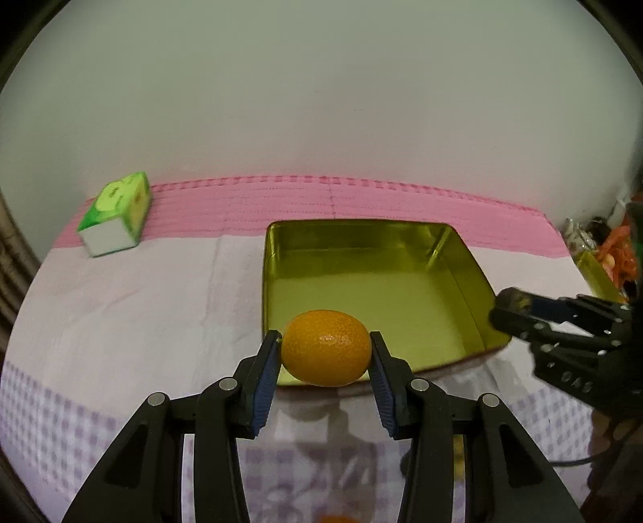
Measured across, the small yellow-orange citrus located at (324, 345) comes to 39 mm.
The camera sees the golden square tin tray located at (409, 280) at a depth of 292 mm.
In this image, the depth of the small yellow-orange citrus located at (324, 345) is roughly 97 mm.
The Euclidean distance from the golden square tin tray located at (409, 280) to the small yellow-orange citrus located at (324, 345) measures 223 mm.
